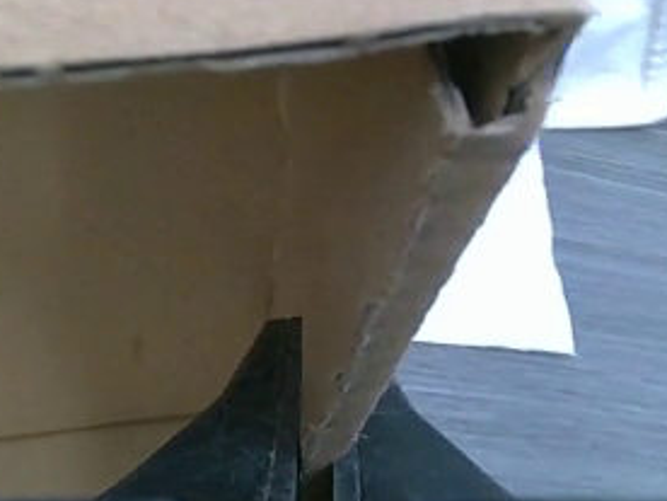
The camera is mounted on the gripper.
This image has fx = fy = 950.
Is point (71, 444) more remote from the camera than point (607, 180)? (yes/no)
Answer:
No
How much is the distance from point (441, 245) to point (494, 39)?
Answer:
0.7 inches
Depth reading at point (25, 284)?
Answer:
7.2 inches
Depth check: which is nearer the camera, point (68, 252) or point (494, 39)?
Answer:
Point (494, 39)
